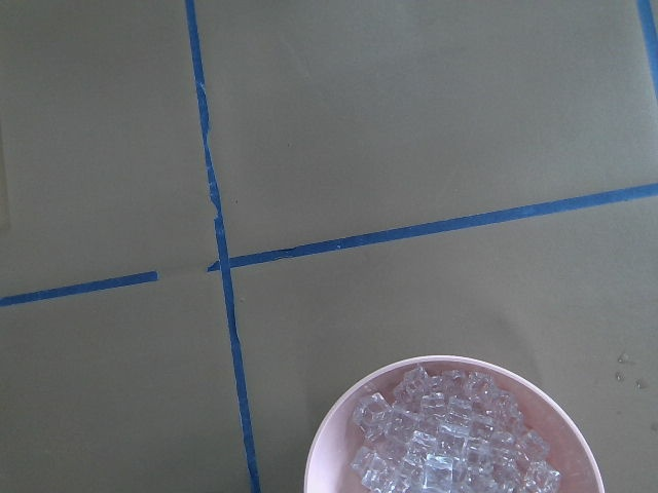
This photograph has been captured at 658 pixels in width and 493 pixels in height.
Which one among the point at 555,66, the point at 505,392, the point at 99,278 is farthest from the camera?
the point at 99,278

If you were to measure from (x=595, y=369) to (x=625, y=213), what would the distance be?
0.440 ft

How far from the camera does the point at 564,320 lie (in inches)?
15.97

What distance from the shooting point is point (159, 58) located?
0.485 m

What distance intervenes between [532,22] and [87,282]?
495 millimetres

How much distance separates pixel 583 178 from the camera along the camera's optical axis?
407 millimetres

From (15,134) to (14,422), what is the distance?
31.0 cm

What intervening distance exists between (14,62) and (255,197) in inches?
12.54

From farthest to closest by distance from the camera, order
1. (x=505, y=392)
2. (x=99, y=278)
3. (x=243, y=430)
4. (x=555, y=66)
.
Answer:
1. (x=99, y=278)
2. (x=243, y=430)
3. (x=555, y=66)
4. (x=505, y=392)

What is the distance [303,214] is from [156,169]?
0.526 feet

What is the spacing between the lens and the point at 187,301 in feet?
1.545

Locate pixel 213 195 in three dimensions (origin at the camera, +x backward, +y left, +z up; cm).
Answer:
(-46.9, 11.5, 4.9)

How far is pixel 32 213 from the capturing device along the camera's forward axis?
50.7 centimetres

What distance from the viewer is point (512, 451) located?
0.371 metres

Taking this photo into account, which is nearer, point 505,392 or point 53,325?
point 505,392

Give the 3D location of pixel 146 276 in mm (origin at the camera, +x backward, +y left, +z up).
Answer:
(-480, 185, -32)

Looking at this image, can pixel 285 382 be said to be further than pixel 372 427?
Yes

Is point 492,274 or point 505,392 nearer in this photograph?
point 505,392

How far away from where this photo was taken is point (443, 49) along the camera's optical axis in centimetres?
43.2

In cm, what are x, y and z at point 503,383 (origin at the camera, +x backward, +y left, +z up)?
(-36.0, -13.1, -10.5)

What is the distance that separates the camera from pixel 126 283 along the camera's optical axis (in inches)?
19.04

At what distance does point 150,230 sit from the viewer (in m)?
0.481

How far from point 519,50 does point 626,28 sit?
0.088 m
